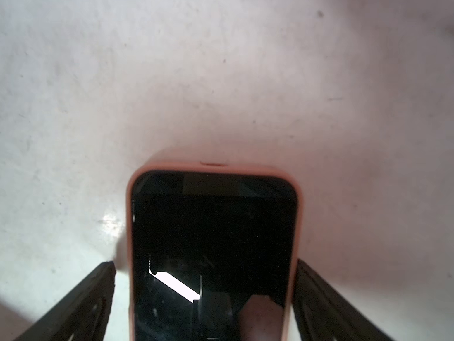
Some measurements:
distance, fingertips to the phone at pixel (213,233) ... 3cm.
